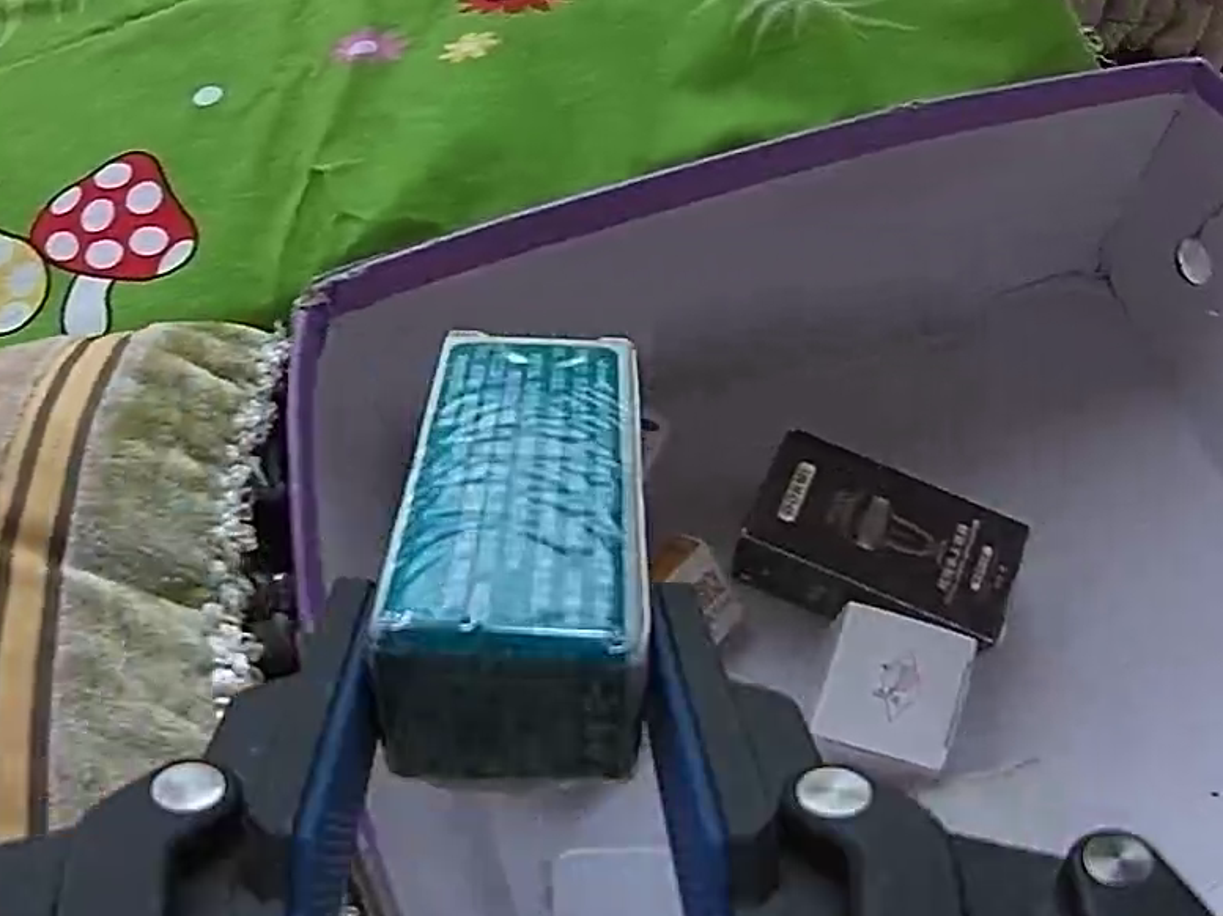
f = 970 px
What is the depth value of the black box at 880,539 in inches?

10.3 in.

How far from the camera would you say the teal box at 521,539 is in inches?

4.5 in.

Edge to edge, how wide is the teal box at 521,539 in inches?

1.2 in.

